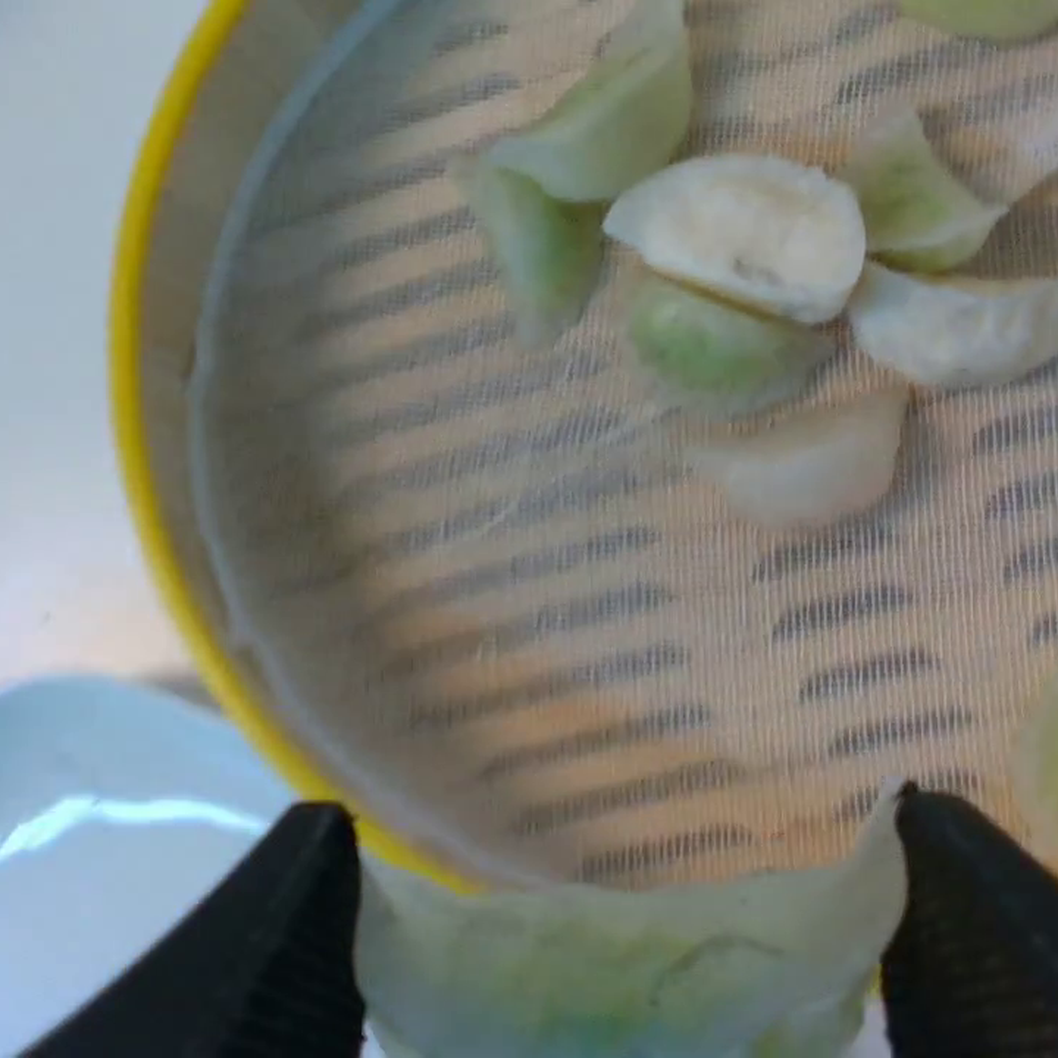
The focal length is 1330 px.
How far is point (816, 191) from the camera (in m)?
0.265
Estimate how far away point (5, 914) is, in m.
0.333
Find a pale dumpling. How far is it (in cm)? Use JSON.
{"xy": [964, 332], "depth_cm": 25.9}
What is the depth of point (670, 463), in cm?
28.7
